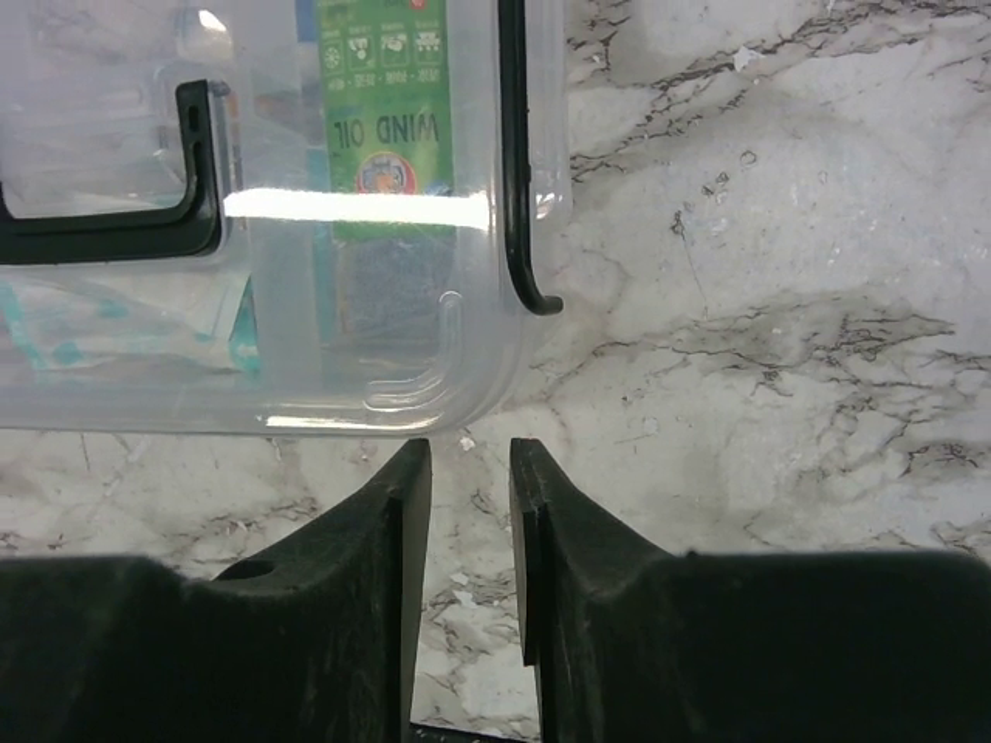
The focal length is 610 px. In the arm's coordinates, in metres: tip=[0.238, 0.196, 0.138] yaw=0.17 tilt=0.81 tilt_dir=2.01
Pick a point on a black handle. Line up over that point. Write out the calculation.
Black handle: pixel (177, 231)
Spot straight below the gripper: (553, 386)
Offset right in the image ≈ -0.069 m
Offset up in the image ≈ 0.052 m
Image right, in the arm's axes = (cos(yaw), sin(yaw)) = (cos(0.17), sin(0.17)) = (0.986, 0.169)
Image up, in the arm's axes = (-sin(yaw), cos(yaw)) = (-0.169, 0.986)
Move = offset right * image right + offset up * image up = -0.069 * (0.986, 0.169) + 0.052 * (-0.169, 0.986) = (-0.077, 0.040) m
Target = tip + move = (0.238, 0.196) + (-0.077, 0.040) = (0.161, 0.236) m
Length of the move = sqrt((-0.077)^2 + 0.040^2) = 0.087 m
Lined up already (within 0.02 m)? 0.087 >= 0.02, so no
